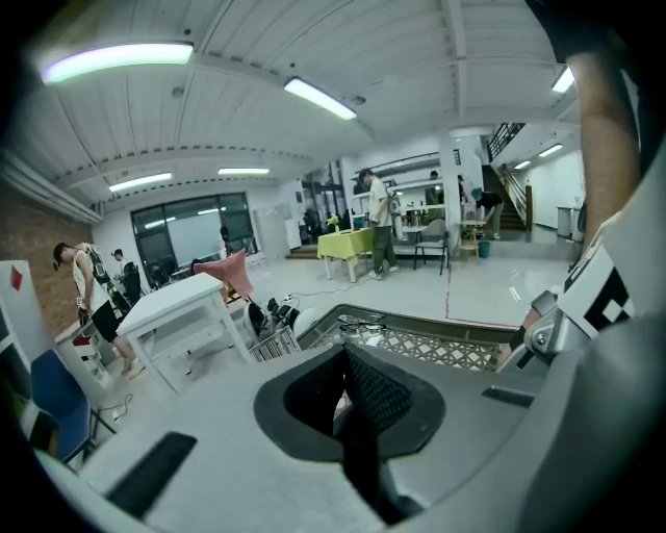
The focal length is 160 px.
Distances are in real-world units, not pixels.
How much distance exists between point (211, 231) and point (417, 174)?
5394 mm

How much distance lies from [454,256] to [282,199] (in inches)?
209.25

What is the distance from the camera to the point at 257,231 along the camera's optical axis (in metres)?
4.56

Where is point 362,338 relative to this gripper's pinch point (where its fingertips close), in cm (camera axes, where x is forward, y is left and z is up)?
(31.5, -6.1, -15.5)

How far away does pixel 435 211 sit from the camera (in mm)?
2693

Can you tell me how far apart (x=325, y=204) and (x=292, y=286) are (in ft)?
11.00

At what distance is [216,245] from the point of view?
12.690 ft

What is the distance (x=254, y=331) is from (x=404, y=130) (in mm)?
4410

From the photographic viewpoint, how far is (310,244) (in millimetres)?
5484

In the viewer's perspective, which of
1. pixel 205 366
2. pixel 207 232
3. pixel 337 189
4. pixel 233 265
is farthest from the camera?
pixel 337 189

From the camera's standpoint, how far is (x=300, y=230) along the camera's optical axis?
536.1cm

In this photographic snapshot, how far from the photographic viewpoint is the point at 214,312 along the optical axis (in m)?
0.81

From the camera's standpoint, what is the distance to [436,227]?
221.4 cm

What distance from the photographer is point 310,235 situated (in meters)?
5.41

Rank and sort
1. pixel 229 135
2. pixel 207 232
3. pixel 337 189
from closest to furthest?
pixel 229 135
pixel 207 232
pixel 337 189

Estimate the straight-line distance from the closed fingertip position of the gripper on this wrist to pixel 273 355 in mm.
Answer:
221

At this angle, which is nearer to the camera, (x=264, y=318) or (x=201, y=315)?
(x=201, y=315)

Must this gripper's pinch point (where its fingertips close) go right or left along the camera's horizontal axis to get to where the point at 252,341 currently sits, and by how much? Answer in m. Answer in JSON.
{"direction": "left", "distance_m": 0.862}

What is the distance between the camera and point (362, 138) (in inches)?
114.27

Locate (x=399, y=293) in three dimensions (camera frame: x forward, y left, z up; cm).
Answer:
(185.6, -74.8, -32.9)

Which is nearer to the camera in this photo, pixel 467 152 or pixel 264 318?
pixel 264 318

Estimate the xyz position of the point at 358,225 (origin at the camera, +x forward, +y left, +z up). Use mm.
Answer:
(3733, -486, 1002)

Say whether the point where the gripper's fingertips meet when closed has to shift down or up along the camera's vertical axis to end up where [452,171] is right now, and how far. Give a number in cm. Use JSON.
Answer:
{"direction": "up", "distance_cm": 178.9}

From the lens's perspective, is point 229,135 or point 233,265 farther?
point 229,135

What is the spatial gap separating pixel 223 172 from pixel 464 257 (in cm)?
501.8

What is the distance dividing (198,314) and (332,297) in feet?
4.92

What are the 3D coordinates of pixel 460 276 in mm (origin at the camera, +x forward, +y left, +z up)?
(1895, -1722, -140)
